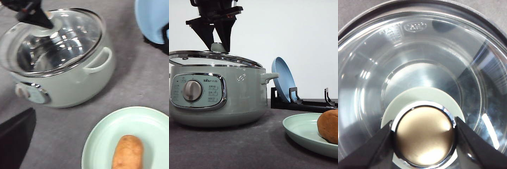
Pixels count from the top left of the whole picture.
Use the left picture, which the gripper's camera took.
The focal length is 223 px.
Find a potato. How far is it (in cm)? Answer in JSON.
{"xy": [127, 157], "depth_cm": 38.2}
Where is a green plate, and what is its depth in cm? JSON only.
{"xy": [161, 141], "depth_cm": 43.7}
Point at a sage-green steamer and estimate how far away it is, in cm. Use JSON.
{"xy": [83, 86], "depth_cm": 48.1}
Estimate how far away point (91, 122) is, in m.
0.51
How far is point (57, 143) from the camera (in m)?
0.49
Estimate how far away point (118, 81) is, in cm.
56.8
